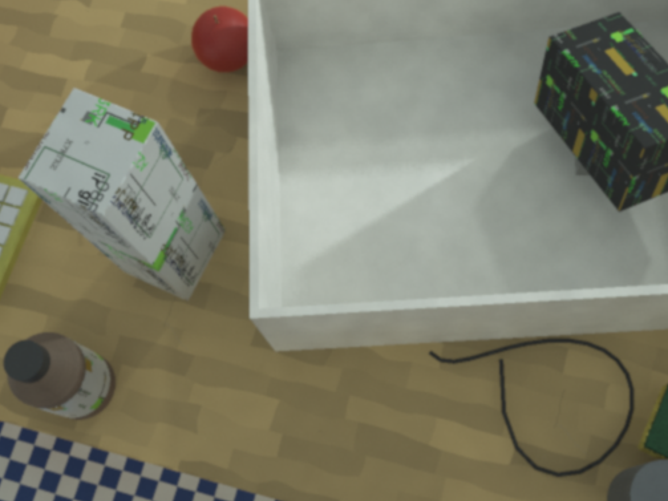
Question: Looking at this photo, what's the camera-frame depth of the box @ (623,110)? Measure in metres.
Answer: 0.621

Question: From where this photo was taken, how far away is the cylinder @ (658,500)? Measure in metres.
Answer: 0.585

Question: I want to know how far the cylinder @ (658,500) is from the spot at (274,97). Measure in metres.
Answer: 0.458

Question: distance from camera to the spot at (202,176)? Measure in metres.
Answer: 0.776

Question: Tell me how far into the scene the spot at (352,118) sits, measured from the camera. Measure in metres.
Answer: 0.778

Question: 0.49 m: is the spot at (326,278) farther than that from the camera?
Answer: yes

